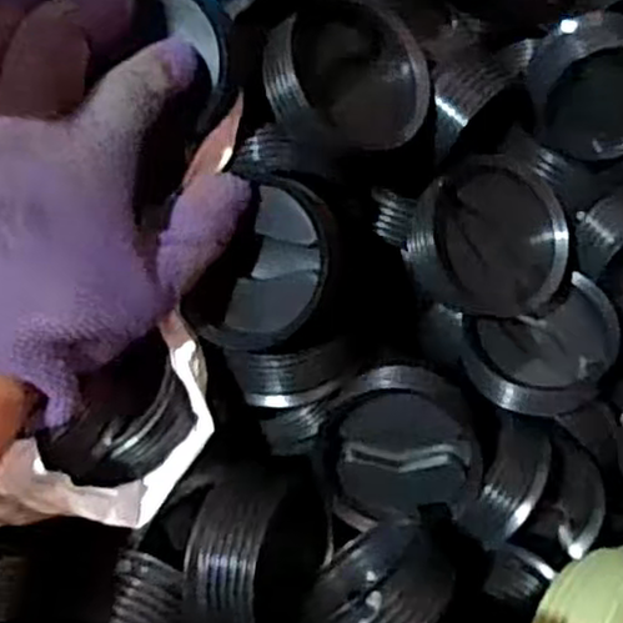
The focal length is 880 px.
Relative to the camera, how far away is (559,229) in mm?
383

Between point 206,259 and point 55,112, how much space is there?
0.250 feet

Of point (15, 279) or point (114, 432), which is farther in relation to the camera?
point (114, 432)

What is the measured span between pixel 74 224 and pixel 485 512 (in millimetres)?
213

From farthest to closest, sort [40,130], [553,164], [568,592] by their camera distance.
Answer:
[553,164] → [568,592] → [40,130]

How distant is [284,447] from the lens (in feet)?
1.346

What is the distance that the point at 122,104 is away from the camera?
309 mm

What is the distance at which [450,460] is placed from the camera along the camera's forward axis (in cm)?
39.1

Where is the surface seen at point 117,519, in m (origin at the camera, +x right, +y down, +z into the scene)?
(-0.070, 0.076, 0.352)

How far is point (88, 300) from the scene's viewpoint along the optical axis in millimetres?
316

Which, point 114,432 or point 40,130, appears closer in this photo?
point 40,130

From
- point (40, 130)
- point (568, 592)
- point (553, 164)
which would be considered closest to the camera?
point (40, 130)

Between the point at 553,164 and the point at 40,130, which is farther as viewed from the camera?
the point at 553,164

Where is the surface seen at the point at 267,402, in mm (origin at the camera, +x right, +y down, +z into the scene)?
(-18, 39, 403)

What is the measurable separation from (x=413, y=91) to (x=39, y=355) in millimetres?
181

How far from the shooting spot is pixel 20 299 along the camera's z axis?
12.24 inches

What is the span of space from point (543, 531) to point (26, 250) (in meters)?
0.274

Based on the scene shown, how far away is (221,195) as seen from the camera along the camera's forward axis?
13.36 inches

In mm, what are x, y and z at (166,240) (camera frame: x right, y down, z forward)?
(-52, -27, 328)

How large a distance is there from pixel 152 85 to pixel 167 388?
4.72 inches

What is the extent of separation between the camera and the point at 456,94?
386 millimetres

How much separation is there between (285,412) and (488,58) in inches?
7.47

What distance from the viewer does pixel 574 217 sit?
0.407 meters
